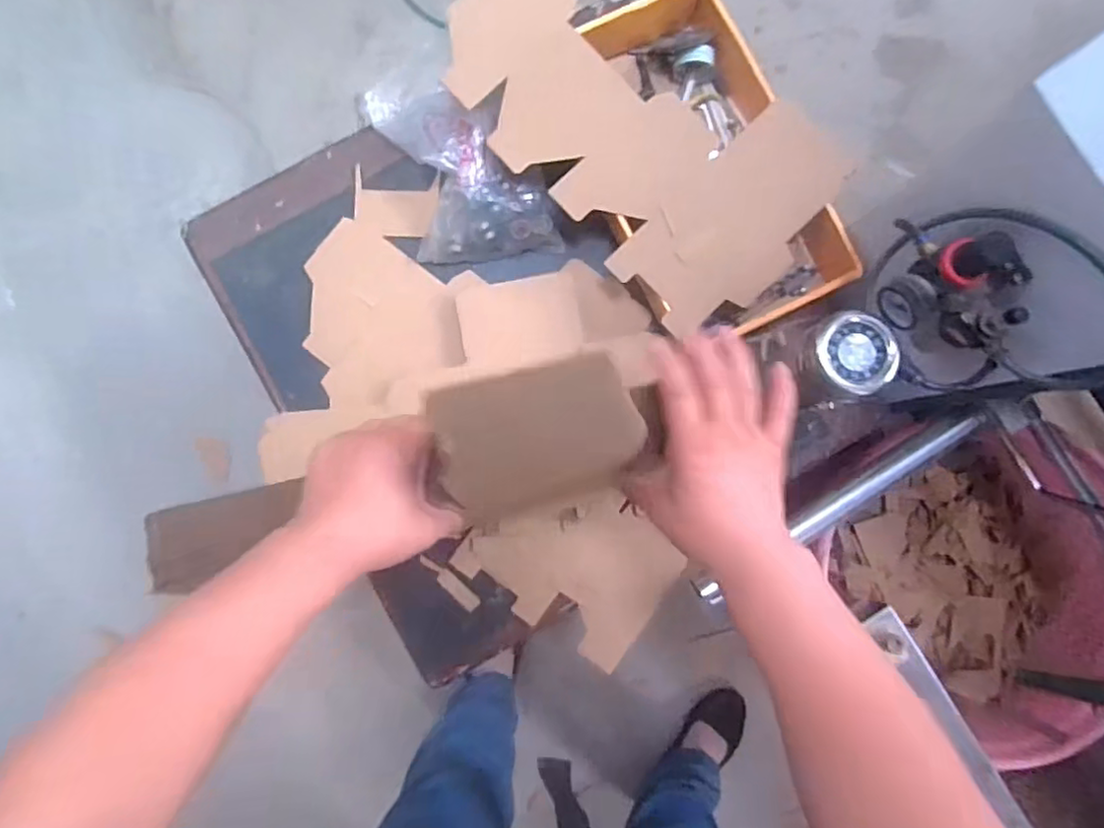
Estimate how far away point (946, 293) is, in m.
0.475
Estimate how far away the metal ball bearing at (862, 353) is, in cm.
50.5
